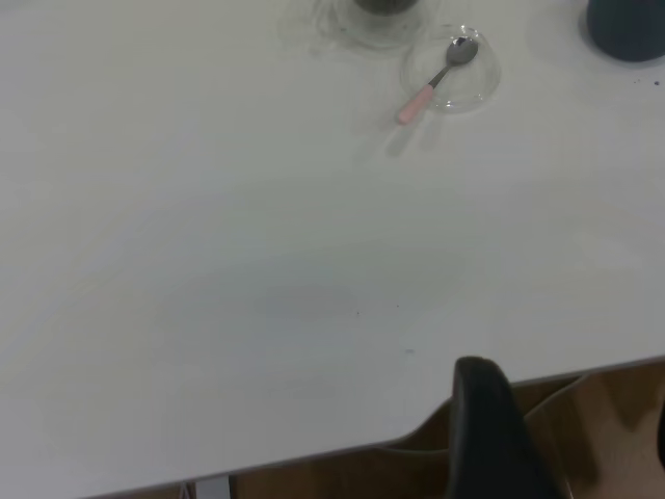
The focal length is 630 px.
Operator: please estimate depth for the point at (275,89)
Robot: 22.8 inches
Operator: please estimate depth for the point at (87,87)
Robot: 22.8 inches
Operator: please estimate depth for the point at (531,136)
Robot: 21.8 inches
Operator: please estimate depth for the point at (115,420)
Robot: 18.0 inches
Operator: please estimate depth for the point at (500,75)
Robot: 22.9 inches
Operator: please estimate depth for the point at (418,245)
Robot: 20.1 inches
